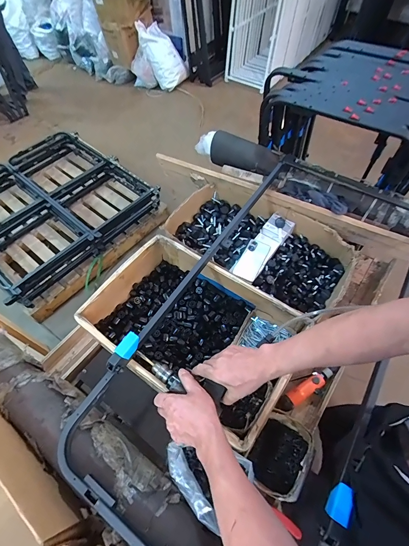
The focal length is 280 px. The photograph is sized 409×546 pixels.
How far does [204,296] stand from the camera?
0.882 metres

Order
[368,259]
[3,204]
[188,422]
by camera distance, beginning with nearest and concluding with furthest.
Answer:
[188,422]
[368,259]
[3,204]

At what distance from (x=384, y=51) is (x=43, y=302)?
1943 mm

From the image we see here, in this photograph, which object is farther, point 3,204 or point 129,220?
point 3,204

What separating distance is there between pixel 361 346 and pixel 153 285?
624mm

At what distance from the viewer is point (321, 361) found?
0.483 meters

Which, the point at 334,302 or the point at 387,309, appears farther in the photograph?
the point at 334,302

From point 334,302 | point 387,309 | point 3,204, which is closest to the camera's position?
point 387,309

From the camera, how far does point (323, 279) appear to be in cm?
91.5

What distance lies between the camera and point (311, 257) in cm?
96.1

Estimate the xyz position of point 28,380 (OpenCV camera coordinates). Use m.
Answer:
(-0.402, 0.245, 0.650)

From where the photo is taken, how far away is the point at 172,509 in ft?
1.737

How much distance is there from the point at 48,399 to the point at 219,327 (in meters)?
0.458

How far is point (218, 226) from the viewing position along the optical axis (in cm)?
105.2

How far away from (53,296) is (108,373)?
49.26 inches

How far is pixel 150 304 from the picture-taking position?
848 millimetres

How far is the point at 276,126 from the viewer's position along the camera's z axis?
1196mm

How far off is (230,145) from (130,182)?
1111 millimetres

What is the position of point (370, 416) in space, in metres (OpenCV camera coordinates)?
(0.316, 0.274, 0.542)

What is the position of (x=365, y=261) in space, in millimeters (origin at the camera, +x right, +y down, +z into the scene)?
(585, -42, 1035)

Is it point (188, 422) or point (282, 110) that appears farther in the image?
point (282, 110)

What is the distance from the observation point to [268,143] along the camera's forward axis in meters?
1.122

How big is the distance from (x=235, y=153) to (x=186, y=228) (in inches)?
14.85
